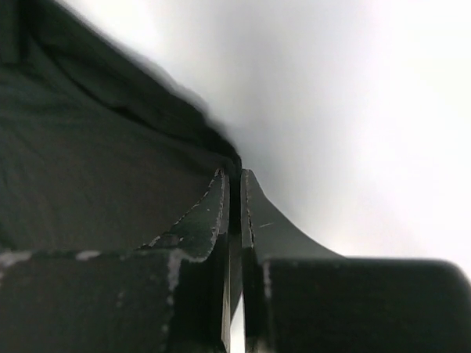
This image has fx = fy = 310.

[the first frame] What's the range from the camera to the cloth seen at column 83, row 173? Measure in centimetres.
roughly 20.8 cm

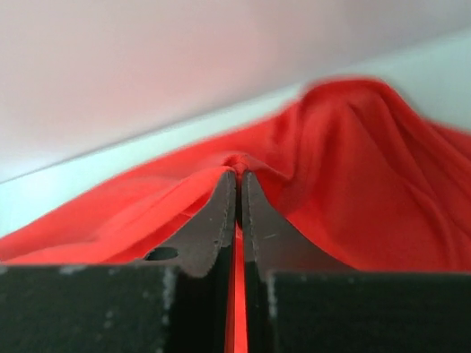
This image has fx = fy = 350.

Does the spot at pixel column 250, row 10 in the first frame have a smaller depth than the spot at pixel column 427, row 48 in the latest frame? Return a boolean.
true

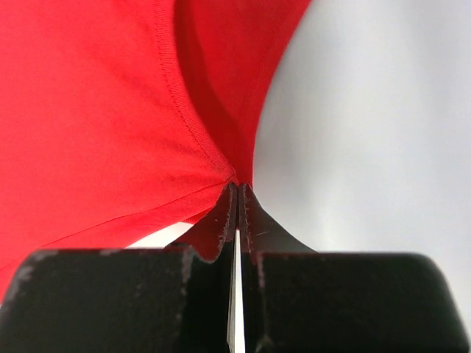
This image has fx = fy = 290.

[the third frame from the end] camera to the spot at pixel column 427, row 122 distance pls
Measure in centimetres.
roughly 15.4 cm

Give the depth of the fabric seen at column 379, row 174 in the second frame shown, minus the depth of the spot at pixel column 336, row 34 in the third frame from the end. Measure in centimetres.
8.2 cm

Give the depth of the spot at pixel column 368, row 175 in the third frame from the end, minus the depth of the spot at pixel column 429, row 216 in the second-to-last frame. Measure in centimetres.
-4.8 cm

